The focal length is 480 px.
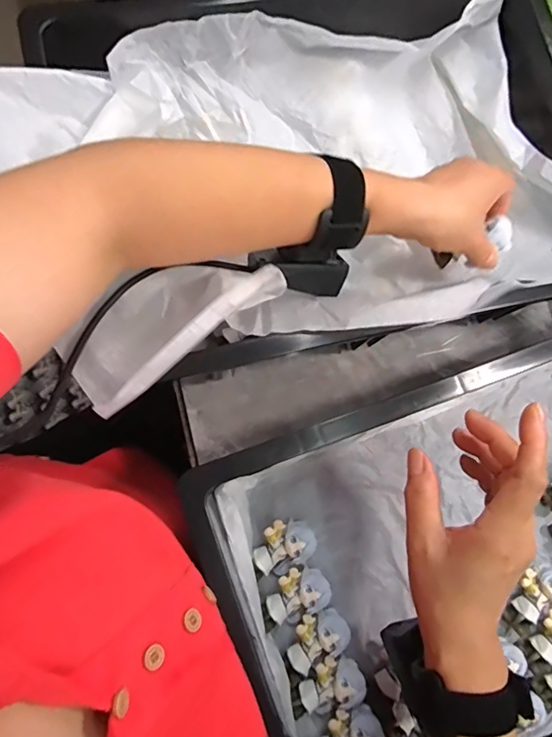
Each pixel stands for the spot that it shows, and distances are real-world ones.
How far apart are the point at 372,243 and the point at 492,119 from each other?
0.159 metres

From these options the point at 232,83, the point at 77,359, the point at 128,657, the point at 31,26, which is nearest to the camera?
the point at 128,657

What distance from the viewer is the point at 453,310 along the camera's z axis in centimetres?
35.2

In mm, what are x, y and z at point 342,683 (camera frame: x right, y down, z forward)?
(51, 240, 369)

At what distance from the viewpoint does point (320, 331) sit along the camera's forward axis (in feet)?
1.139

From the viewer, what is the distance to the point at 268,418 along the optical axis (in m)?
0.432

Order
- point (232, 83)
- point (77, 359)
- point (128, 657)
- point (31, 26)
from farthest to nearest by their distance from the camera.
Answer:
1. point (232, 83)
2. point (31, 26)
3. point (77, 359)
4. point (128, 657)

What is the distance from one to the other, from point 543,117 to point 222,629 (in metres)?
0.544

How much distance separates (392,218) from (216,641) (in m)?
0.275

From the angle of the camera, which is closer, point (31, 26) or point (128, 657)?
point (128, 657)

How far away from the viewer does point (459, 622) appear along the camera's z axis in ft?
0.925

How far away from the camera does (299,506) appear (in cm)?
41.1

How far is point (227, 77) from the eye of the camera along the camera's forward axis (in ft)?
1.449

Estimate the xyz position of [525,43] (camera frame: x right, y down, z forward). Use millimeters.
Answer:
(240, -312, 466)

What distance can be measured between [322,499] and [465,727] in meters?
0.180

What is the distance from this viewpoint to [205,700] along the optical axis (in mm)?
251

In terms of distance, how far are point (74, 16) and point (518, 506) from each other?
1.567 ft

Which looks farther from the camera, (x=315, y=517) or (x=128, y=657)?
(x=315, y=517)

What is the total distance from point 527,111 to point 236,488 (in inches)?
18.38

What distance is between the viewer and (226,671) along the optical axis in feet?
0.873

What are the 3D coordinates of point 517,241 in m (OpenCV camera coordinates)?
(0.224, -0.118, 0.448)

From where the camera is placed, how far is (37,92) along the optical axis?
1.152 ft

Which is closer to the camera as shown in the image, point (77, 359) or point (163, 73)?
point (77, 359)
